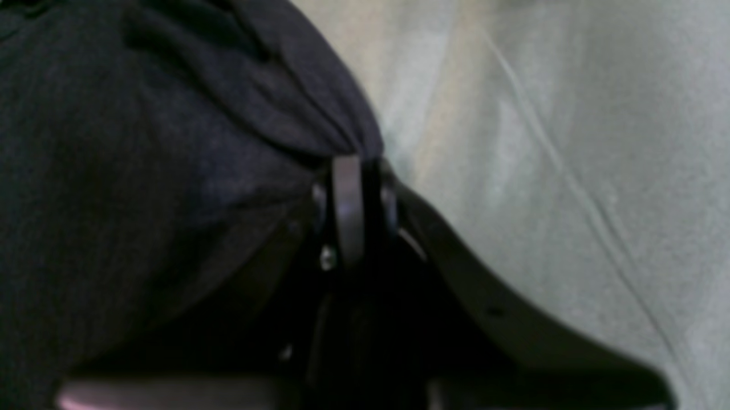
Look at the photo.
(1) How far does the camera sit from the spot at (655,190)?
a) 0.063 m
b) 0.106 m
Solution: b)
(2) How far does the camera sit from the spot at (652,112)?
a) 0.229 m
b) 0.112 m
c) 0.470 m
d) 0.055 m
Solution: b)
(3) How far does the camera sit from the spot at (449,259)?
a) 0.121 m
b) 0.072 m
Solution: b)
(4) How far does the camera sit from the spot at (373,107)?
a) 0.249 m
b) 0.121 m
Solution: b)
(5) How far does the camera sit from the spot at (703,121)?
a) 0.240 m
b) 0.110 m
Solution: b)
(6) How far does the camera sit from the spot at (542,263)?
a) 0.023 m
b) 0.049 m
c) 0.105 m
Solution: c)
